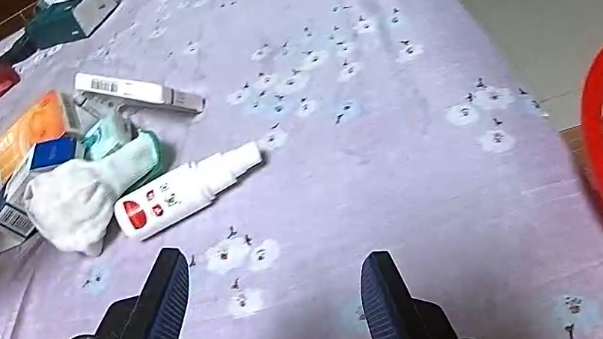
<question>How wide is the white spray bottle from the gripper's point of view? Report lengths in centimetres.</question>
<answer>3.0 cm</answer>
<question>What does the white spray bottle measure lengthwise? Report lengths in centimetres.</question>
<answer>10.1 cm</answer>
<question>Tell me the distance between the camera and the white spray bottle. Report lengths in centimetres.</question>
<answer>27.5 cm</answer>
